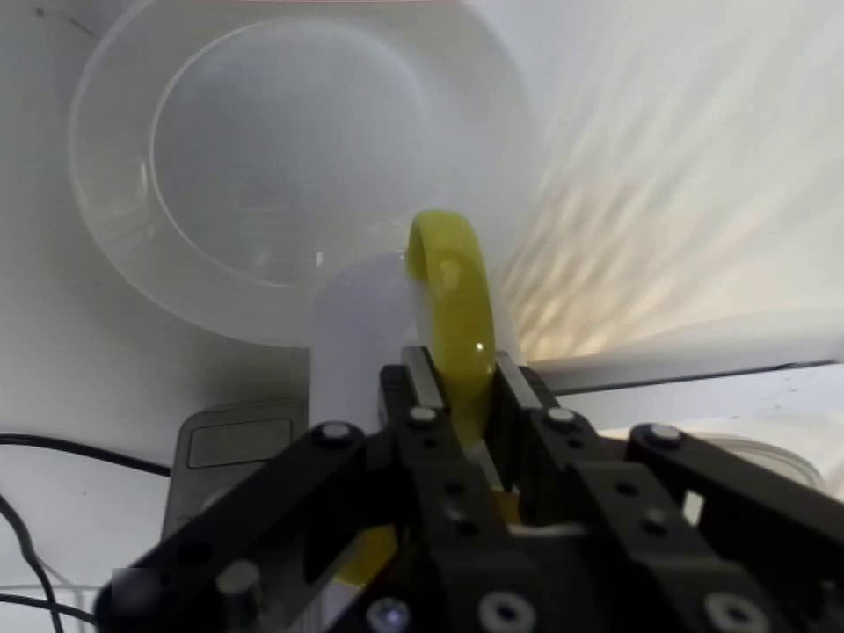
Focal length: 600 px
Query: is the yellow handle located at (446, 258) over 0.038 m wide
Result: No.
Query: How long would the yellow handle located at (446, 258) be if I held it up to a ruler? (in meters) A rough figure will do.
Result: 0.06
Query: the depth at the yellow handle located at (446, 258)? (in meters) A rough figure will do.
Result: 0.16
